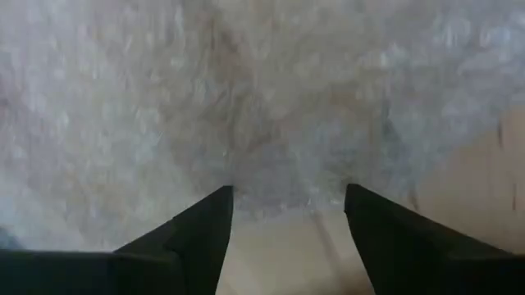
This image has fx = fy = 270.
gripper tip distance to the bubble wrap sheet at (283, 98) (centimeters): 3.9
